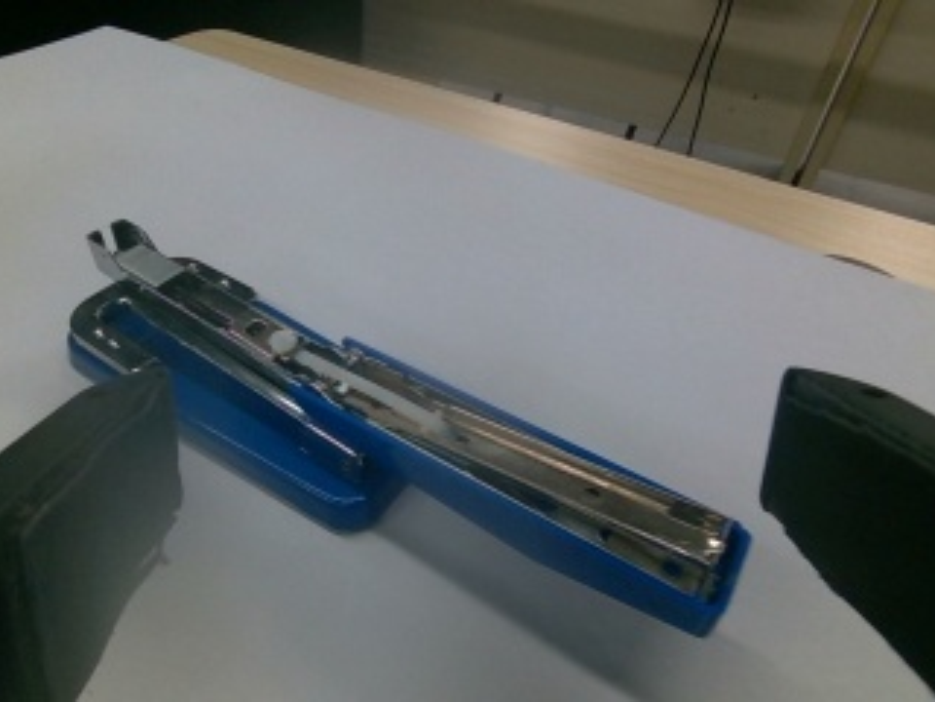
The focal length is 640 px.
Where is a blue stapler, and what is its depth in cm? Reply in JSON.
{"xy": [328, 419], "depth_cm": 16.9}
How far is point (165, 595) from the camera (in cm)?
16.1
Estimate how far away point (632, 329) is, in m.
0.236
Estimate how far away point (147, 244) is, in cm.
21.5
